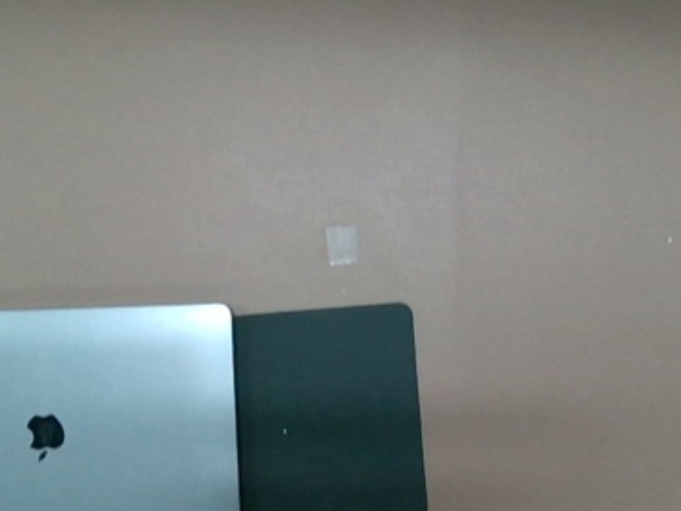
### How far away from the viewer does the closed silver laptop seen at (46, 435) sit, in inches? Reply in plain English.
Its depth is about 22.1 in.

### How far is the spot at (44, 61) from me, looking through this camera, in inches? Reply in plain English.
The depth is 23.1 in.

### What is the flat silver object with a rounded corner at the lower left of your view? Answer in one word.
Laptop

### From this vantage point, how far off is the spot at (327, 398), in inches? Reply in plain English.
It's about 22.4 in away.

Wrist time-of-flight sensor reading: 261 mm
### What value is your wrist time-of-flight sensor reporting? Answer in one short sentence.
My wrist time-of-flight sensor reads 261 mm.

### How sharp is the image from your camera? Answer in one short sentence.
The image is slightly soft and grainy.

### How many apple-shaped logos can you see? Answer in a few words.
Just one.

